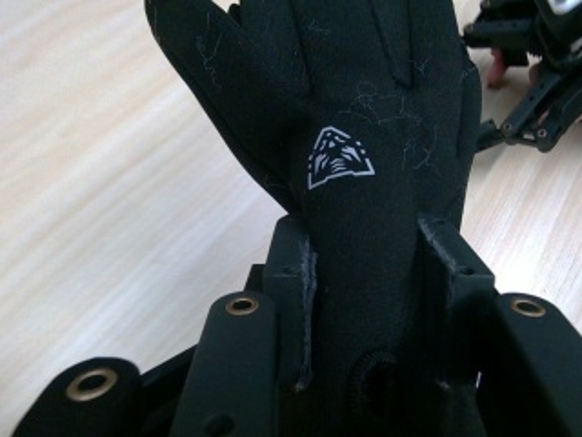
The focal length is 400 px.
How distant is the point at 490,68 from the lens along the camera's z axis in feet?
1.105

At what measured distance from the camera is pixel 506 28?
271 mm

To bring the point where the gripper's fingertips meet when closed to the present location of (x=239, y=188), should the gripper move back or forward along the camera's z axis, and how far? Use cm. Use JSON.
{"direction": "forward", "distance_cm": 16.1}

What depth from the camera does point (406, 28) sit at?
0.123 meters

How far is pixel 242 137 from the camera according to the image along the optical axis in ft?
0.382

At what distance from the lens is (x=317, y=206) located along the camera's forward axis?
8.9 cm

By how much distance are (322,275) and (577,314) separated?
0.843 ft

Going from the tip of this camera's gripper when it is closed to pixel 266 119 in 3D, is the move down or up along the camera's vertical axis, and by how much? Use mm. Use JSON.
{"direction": "up", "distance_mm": 35}

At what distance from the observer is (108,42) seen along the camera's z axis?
0.320m

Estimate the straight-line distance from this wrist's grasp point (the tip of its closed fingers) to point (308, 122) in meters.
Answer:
0.037

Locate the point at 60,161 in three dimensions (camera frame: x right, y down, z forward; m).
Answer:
(-0.151, -0.038, 0.274)

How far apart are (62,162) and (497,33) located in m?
0.317

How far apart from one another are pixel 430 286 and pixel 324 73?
0.210ft

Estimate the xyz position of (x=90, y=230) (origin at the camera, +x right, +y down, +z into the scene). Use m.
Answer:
(-0.123, 0.007, 0.255)

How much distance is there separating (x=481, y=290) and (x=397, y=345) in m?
0.020

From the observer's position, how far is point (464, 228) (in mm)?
273

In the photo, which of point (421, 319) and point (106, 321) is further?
point (106, 321)

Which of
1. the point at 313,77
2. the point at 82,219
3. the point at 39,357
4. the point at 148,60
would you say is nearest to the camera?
the point at 313,77

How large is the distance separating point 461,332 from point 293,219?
4.6cm

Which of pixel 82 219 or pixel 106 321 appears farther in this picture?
pixel 82 219

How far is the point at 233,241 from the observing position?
0.844ft

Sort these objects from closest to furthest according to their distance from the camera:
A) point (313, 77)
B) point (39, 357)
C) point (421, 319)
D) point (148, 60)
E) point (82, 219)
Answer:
point (421, 319) → point (313, 77) → point (39, 357) → point (82, 219) → point (148, 60)

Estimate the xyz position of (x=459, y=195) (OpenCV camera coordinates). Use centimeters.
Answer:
(5.3, -0.7, 12.1)

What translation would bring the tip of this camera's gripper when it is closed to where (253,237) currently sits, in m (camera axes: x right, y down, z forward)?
(-0.043, 0.005, 0.147)

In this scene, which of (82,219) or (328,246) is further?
(82,219)

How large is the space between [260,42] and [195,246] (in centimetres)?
16.8

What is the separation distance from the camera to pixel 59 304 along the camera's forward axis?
235 millimetres
